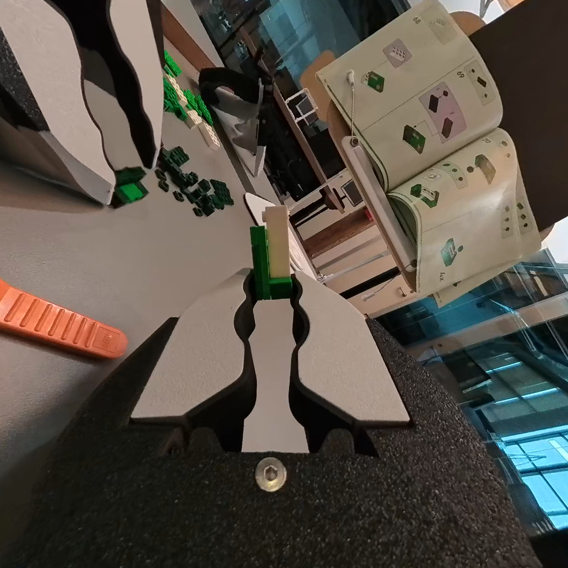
> Estimate the camera's range to the point at [319, 317].
about 95 millimeters
> Distance from the point at [319, 317] to the point at [21, 150]?
about 168 millimeters
> How far is it from the point at [426, 105] over to the point at [290, 557]?
about 456 millimeters
> Not the pixel distance, the real one: how far is the point at [509, 474] from the point at [87, 60]?
about 4398 millimeters
> Tell me which of the point at [290, 557] and the point at [189, 406] is more distant from the lens.
the point at [189, 406]
